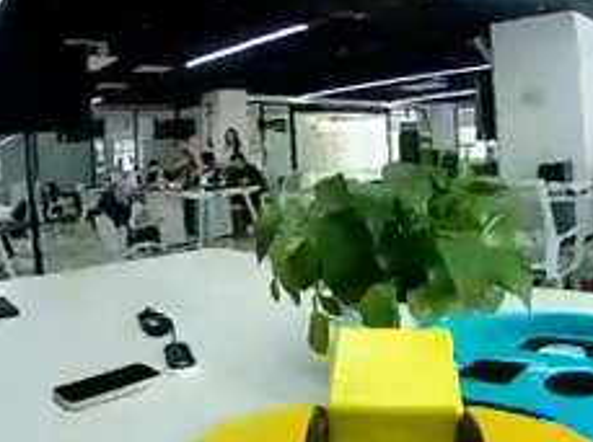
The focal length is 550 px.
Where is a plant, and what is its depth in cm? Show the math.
Position in the image: (418, 239)
Endpoints: (274, 278), (508, 221)
Size in the image = sqrt((508 - 274)**2 + (278 - 221)**2) = 241 px
True size ~ 30.6 cm
Distance from the camera = focal length * true size / size in the image = 550 * 30.6 / 241 = 69.8 cm
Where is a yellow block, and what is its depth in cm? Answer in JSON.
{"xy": [394, 389], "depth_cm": 11.1}
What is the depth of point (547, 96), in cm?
484.3
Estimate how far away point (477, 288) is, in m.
0.583
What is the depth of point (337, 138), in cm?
562.5
